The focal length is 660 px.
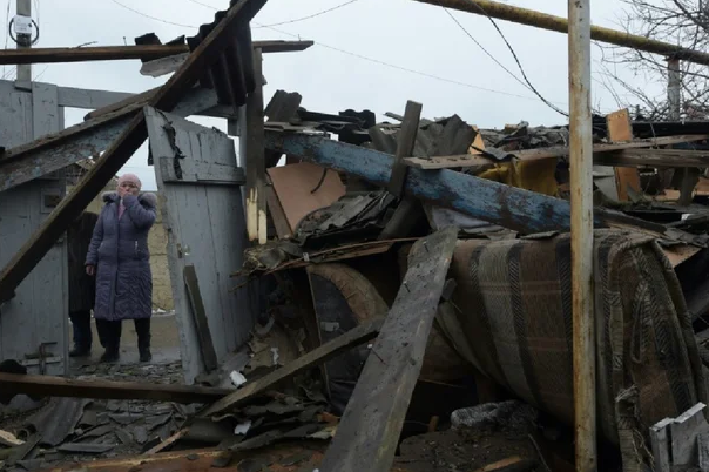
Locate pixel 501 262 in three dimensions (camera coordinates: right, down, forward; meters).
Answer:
(0.67, 0.12, 3.03)

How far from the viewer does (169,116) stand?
4.79 m

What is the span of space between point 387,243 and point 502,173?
1312 millimetres

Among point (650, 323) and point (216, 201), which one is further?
point (216, 201)

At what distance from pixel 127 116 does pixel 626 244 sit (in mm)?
3775

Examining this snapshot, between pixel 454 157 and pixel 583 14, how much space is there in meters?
2.67

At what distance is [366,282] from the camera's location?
15.8 feet

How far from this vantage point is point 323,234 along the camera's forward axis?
5147 millimetres

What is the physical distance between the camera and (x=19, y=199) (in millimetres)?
5115

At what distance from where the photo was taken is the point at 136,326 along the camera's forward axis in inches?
249

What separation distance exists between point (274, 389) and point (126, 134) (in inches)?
85.9

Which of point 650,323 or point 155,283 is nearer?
point 650,323

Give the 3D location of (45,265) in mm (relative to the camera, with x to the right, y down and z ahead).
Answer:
(-2531, 245, 5284)

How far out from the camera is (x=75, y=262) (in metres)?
6.63

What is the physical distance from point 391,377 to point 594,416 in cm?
87

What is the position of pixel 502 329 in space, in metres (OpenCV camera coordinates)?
(0.69, 0.44, 3.09)

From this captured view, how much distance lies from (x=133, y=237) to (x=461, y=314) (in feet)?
12.1

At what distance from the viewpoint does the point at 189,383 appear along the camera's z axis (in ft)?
14.6

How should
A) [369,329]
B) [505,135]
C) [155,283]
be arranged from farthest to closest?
1. [155,283]
2. [505,135]
3. [369,329]

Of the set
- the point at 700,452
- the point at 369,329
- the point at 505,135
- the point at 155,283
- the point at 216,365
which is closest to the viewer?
the point at 700,452

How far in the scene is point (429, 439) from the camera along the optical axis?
10.9 ft

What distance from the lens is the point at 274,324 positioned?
5577 millimetres

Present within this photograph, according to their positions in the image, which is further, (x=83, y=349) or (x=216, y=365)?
(x=83, y=349)
